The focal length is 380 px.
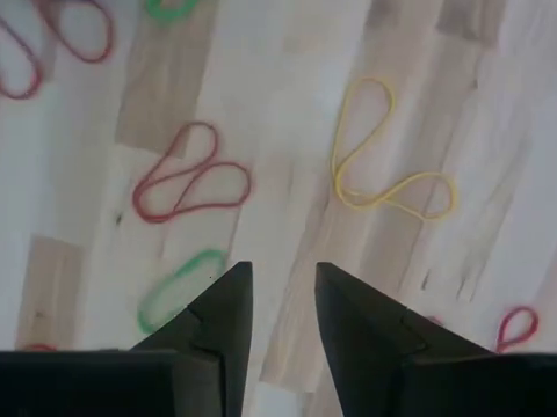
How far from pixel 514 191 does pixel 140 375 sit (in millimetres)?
288

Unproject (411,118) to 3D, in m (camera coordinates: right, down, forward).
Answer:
(0.085, -0.058, 0.249)

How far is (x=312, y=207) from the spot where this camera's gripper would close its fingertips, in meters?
0.147

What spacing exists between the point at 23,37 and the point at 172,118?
0.102 m

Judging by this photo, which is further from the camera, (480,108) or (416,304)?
(416,304)

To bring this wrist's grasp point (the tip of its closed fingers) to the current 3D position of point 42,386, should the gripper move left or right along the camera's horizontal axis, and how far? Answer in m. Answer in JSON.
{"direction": "left", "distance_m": 0.025}

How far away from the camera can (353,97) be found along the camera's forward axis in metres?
0.243

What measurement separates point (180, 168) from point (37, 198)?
97 mm

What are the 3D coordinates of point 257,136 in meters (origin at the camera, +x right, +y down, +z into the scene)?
(-0.014, -0.047, 0.242)

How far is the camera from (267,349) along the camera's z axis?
10.68 inches

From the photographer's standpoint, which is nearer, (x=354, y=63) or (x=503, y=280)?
(x=354, y=63)

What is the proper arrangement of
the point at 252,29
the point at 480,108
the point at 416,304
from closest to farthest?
the point at 252,29 < the point at 480,108 < the point at 416,304

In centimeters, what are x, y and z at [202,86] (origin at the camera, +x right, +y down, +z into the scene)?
(-4.8, -7.7, 23.3)

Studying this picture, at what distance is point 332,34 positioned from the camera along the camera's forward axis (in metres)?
0.234

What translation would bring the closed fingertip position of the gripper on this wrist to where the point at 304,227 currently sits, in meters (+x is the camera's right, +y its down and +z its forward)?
(0.015, -0.006, 0.147)

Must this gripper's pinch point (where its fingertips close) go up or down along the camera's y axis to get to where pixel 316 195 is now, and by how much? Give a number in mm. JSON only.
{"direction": "up", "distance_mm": 28}

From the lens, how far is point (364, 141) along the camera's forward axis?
24.8 centimetres

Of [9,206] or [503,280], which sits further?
[503,280]

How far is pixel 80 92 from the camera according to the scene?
22.6 cm

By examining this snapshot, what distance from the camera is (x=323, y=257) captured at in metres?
0.262

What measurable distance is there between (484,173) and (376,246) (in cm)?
8.6

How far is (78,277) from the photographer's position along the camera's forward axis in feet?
0.815

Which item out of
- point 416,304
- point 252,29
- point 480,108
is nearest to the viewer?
point 252,29

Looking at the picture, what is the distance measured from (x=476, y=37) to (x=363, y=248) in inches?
5.92

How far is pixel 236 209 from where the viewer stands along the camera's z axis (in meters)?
0.249

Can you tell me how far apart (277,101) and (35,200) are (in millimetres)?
172

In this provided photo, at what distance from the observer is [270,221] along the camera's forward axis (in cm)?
25.3
